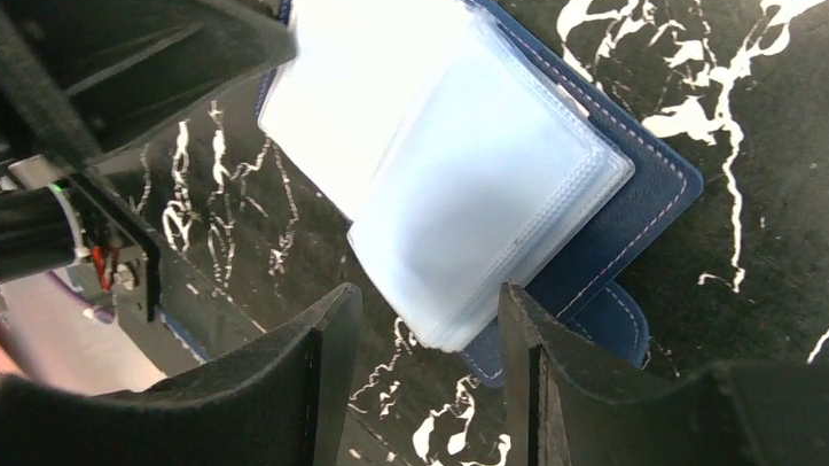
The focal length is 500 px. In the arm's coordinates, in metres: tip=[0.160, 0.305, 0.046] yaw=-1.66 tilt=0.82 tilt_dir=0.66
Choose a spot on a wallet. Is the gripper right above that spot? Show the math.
Wallet: pixel (497, 179)
Where the gripper would land: (461, 275)
Error right in the image ≈ 0.011 m
Error up in the image ≈ 0.032 m
Image right, in the arm's axes = (cos(yaw), sin(yaw)) = (cos(-1.66), sin(-1.66)) = (-0.089, -0.996)
Image up, in the arm's axes = (-sin(yaw), cos(yaw)) = (0.996, -0.089)
Move = error right * image right + error up * image up = 0.011 * (-0.089, -0.996) + 0.032 * (0.996, -0.089) = (0.031, -0.014) m
Goal = tip + move = (0.160, 0.305) + (0.031, -0.014) = (0.191, 0.291) m
Length of the move = sqrt(0.031^2 + (-0.014)^2) = 0.034 m
Lined up (within 0.02 m)? 0.034 >= 0.02, so no
